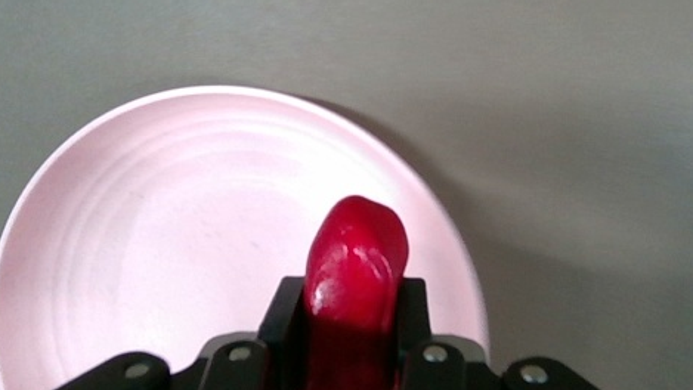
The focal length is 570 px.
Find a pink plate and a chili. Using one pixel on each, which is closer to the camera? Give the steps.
Pink plate: at (145, 231), depth ≈ 24.1 cm
Chili: at (352, 269), depth ≈ 13.6 cm
Comparison: 13.6 < 24.1
Closer: chili
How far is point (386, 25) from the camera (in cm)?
23.1
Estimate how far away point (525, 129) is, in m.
0.229
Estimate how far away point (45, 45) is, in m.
0.245
